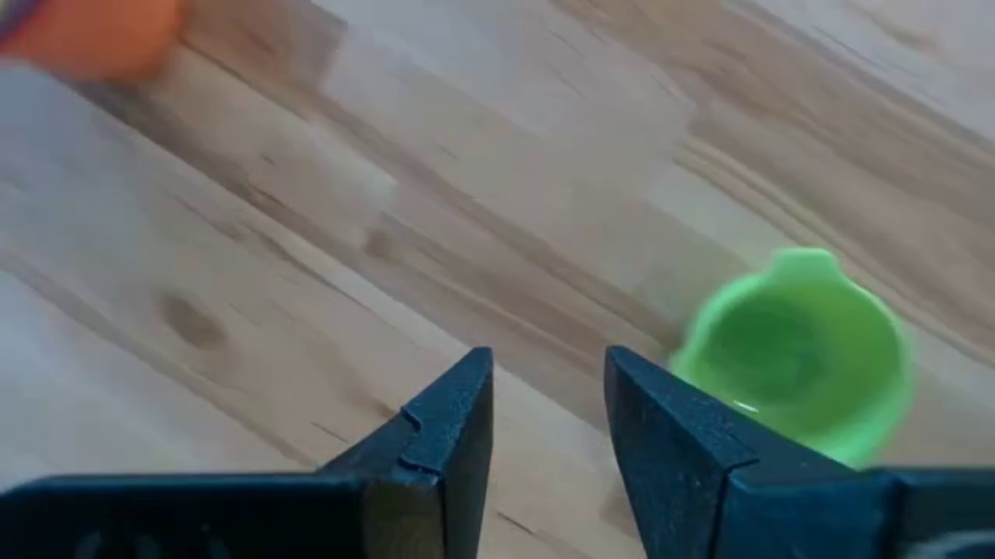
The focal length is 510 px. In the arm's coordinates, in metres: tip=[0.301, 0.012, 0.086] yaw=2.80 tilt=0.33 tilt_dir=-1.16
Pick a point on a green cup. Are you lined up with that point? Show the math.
Green cup: at (796, 348)
Going straight down, the gripper lands at: (587, 298)
Error right in the picture ≈ 0.078 m
Error up in the picture ≈ -0.017 m
Picture right, in the arm's axes = (cos(yaw), sin(yaw)) = (cos(2.80), sin(2.80)) = (-0.942, 0.335)
Picture up, in the arm's axes = (-sin(yaw), cos(yaw)) = (-0.335, -0.942)
Move = error right · picture right + error up · picture up = 0.078 · (-0.942, 0.335) + (-0.017) · (-0.335, -0.942) = (-0.068, 0.042) m
New position = tip + move = (0.301, 0.012) + (-0.068, 0.042) = (0.233, 0.054) m
Distance to move = √((-0.068)² + 0.042²) = 0.080 m
Lined up (within 0.02 m)? 0.080 ≥ 0.02, so no
